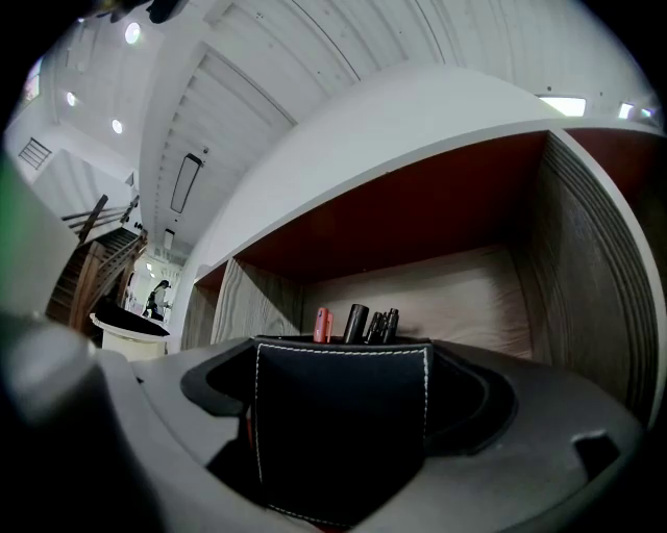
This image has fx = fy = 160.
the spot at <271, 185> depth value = 641 millimeters.
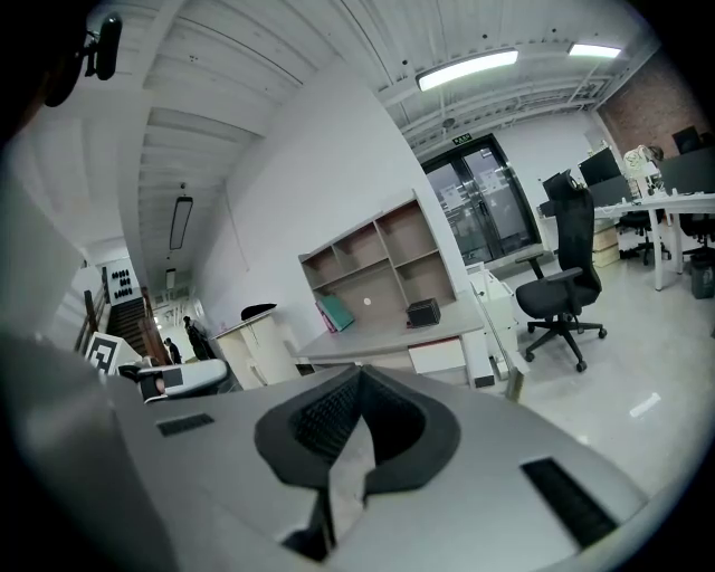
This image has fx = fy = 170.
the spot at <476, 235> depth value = 2899 millimeters.
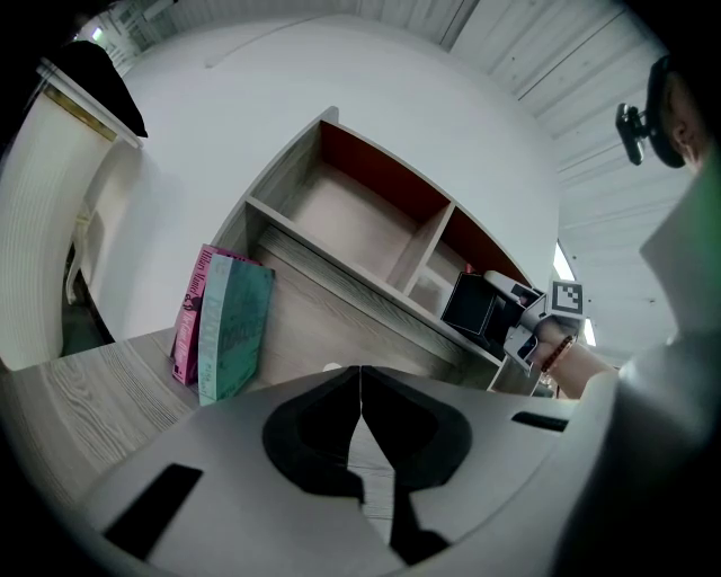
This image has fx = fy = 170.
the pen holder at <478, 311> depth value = 264 millimeters.
